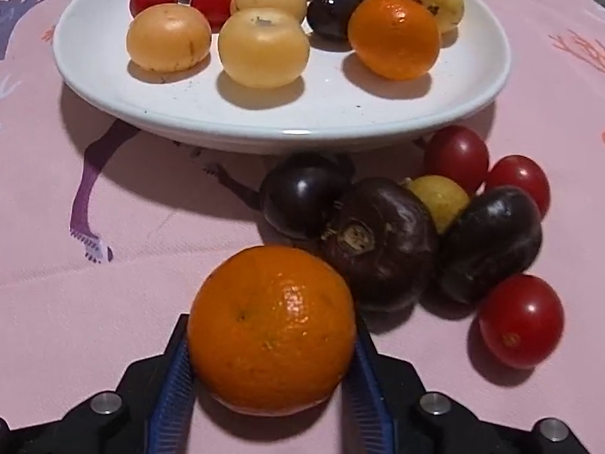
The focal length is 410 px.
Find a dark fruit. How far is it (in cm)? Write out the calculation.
Location: (380, 238)
Endpoints: (330, 221), (432, 272)
Size in the image = √((432 - 330)² + (272 - 221)²) = 114 px
Actual size ≈ 3.6 cm
Distance = focal length · actual size / size in the image = 410 · 3.6 / 114 = 12.9 cm
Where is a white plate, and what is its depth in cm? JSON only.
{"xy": [340, 105], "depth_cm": 18.2}
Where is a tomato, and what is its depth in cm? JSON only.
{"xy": [521, 316], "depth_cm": 10.4}
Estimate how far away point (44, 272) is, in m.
0.141
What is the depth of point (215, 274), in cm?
10.5
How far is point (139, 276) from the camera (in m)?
0.142
